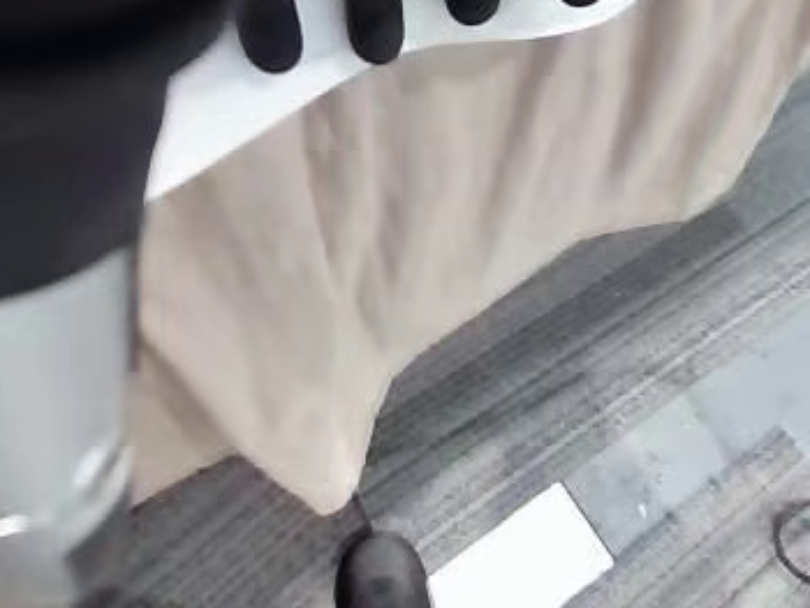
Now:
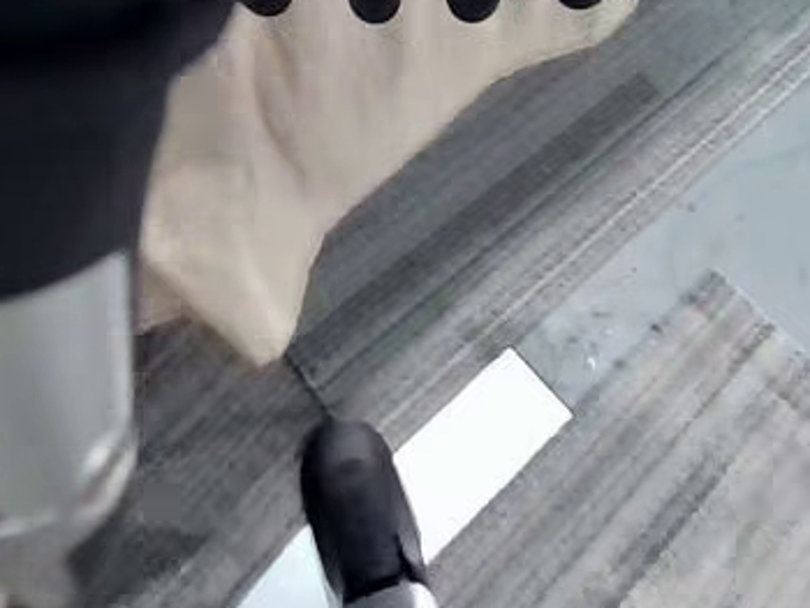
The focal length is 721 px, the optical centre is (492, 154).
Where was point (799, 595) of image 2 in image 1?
out of view
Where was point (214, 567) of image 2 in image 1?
out of view
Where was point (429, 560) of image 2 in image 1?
out of view
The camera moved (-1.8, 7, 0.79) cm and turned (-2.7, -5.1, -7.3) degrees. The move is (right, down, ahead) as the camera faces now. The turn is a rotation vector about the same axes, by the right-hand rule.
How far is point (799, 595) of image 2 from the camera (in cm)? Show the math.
Match in image 1: out of view, so can't triangulate
Depth ≈ 52.0 cm
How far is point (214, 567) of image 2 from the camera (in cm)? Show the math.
Match in image 1: out of view, so can't triangulate
Depth ≈ 56.3 cm
